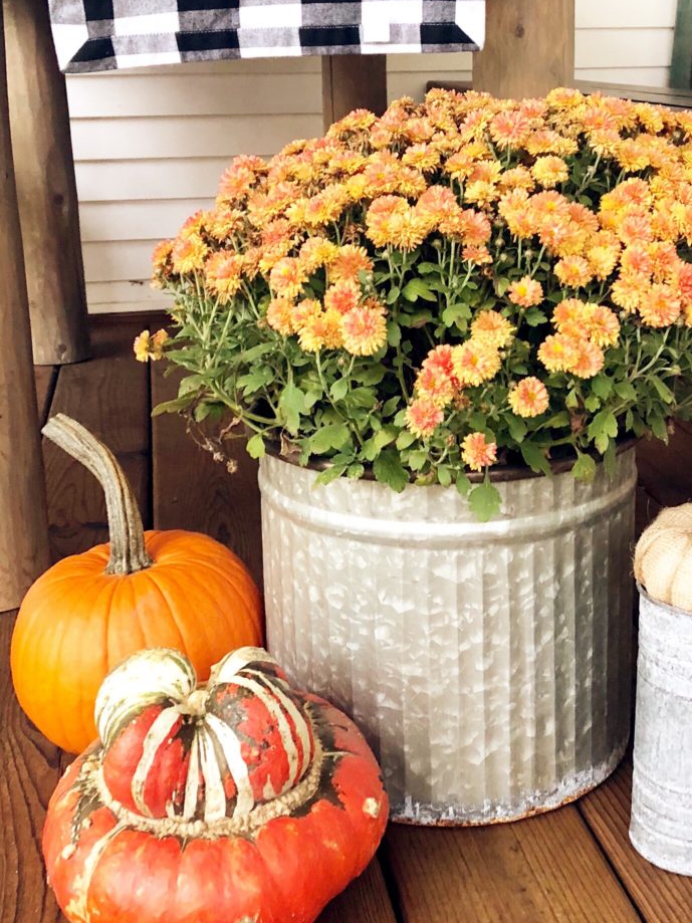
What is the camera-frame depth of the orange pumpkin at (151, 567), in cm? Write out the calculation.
Edges: (75, 419), (75, 754)
True size across the line of sight ~ 35.1 cm
Size in pixels = 754 - 419 = 335 px
Focal length ~ 1100 px
Depth = focal length * true size / size in pixels = 1100 * 35.1 / 335 = 115.3 cm
